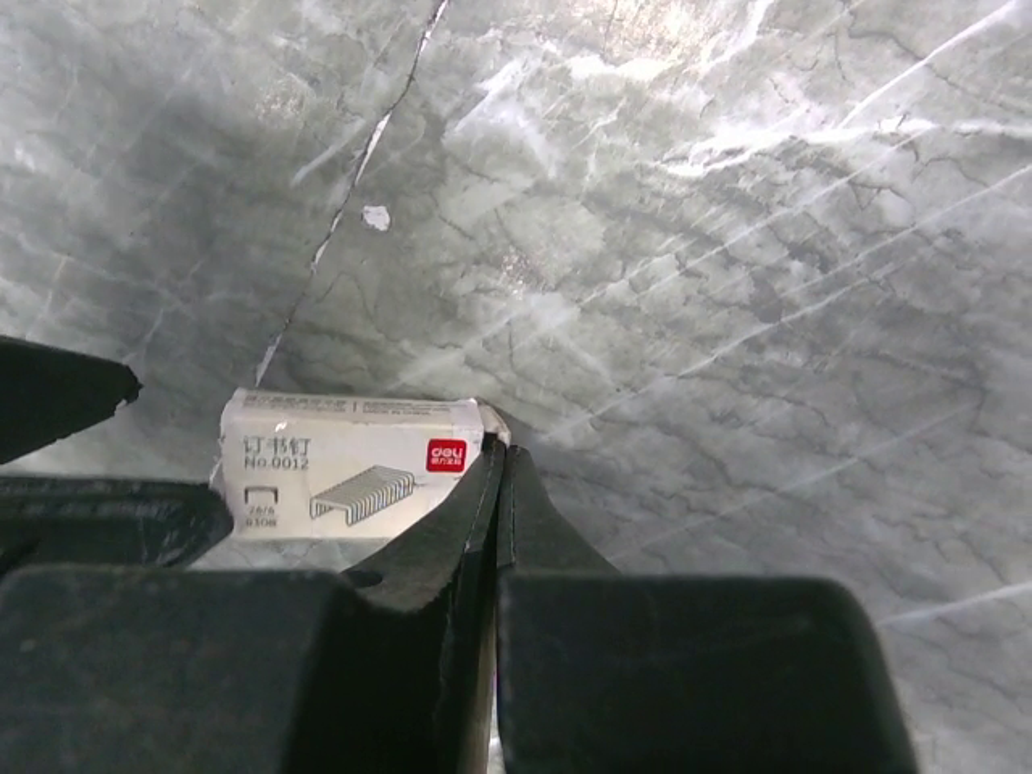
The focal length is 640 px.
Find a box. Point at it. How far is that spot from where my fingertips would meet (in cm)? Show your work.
Where the fingertips would meet: pixel (504, 463), depth ≈ 14.9 cm
Box: pixel (316, 466), depth ≈ 14.1 cm
Ahead = object depth - fingertip depth = 14.1 - 14.9 = -0.8 cm
Right of the fingertips ≈ -4.1 cm
Down from the fingertips ≈ 0.0 cm
Total distance = √(ahead² + right² + down²) = √((-0.8)² + (-4.1)² + 0.0²) = 4.2 cm
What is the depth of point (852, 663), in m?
0.031
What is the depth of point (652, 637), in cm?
3.2
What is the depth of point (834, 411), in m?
0.132
